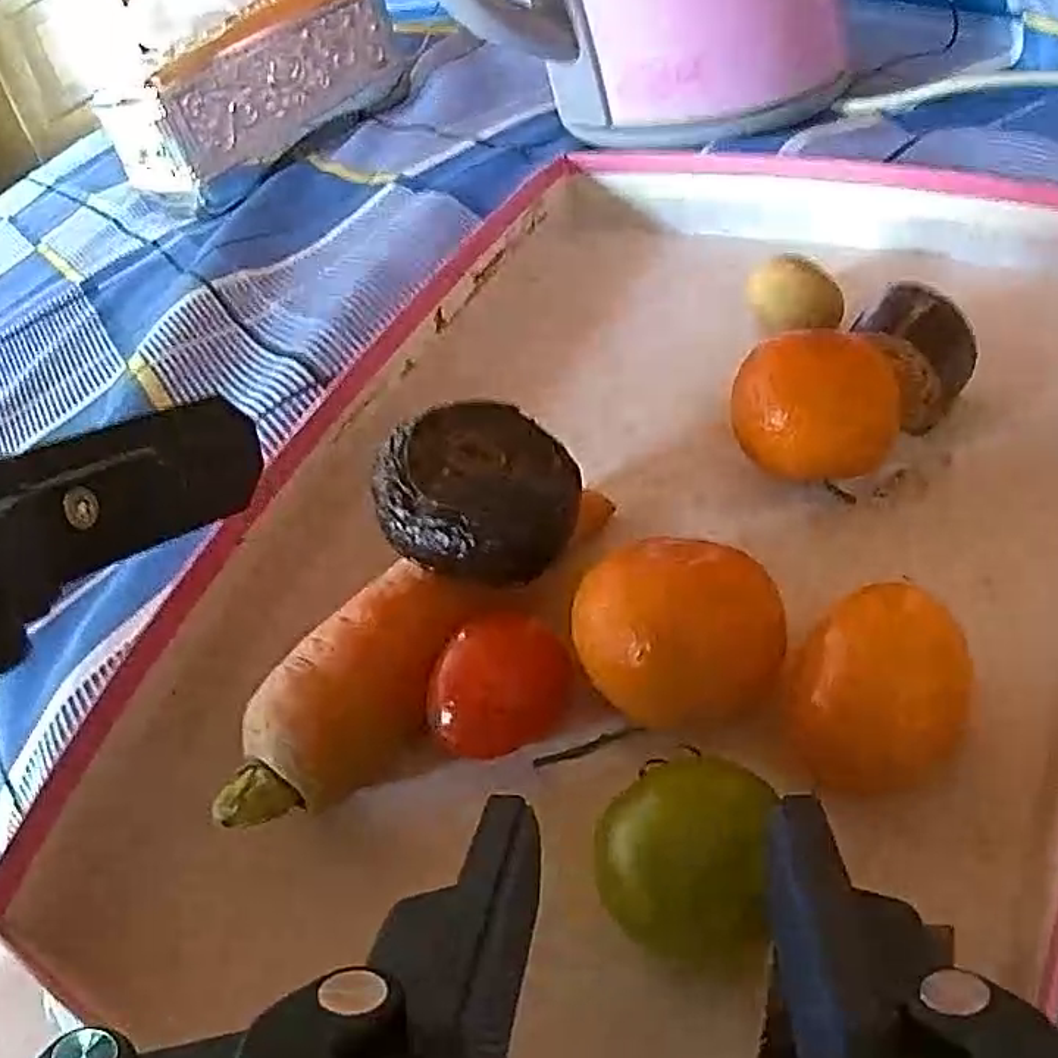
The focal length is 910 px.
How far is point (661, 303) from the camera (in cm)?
27.7
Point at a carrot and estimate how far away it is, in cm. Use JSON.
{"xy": [363, 679], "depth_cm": 17.0}
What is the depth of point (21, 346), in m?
0.390
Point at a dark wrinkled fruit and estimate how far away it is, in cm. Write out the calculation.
Location: (476, 488)
Edges: (375, 471), (580, 512)
Span in pixels = √((580 - 375)² + (512 - 471)²) = 209 px
Real span ≈ 4.3 cm
Depth = focal length · real span / span in pixels = 910 · 4.3 / 209 = 18.7 cm
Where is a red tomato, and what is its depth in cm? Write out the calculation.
Location: (498, 686)
Edges: (427, 720), (563, 652)
Span in pixels = √((563 - 427)² + (720 - 652)²) = 152 px
Real span ≈ 2.9 cm
Depth = focal length · real span / span in pixels = 910 · 2.9 / 152 = 17.4 cm
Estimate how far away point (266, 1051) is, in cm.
6.7
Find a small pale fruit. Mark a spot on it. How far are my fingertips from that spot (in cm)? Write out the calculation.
Where the fingertips would meet: pixel (656, 826), depth ≈ 12.9 cm
Small pale fruit: pixel (792, 293), depth ≈ 24.1 cm
Ahead = object depth - fingertip depth = 24.1 - 12.9 = 11.2 cm
Right of the fingertips ≈ 3.9 cm
Down from the fingertips ≈ -11.5 cm
Total distance = √(ahead² + right² + down²) = √(11.2² + 3.9² + (-11.5)²) = 16.5 cm
